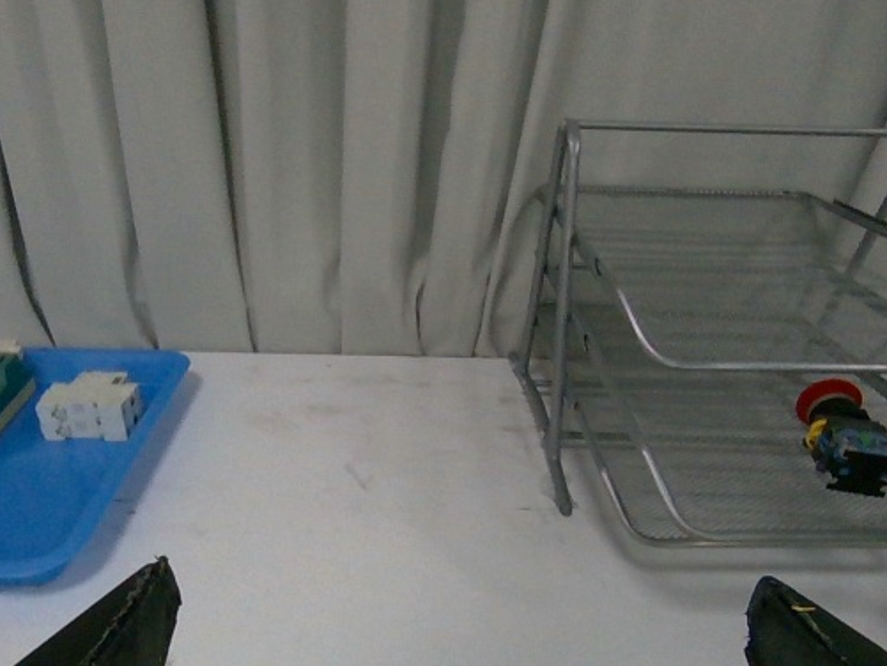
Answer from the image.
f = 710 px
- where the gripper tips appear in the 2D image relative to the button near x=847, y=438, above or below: below
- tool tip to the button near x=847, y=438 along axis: 26.1 cm
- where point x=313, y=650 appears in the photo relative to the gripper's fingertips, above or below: below
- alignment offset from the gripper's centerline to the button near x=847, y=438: right 25.2 cm / down 13.8 cm
